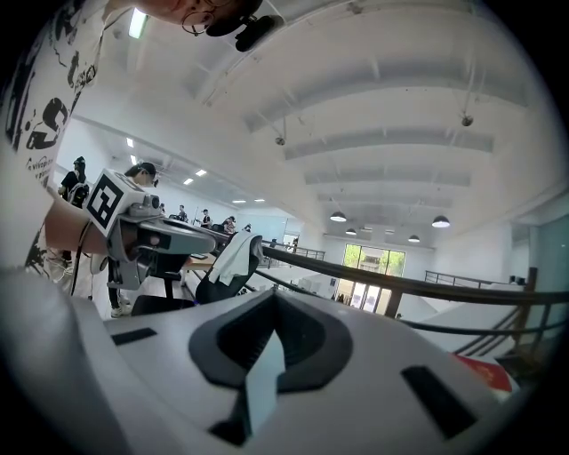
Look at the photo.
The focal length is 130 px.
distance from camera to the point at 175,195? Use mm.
4622 mm

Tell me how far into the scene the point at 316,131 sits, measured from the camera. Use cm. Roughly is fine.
293 cm

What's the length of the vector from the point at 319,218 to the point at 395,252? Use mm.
3871 mm

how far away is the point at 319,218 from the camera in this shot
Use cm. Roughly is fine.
646 cm

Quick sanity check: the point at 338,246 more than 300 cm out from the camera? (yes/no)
Yes

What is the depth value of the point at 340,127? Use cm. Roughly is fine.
262 cm

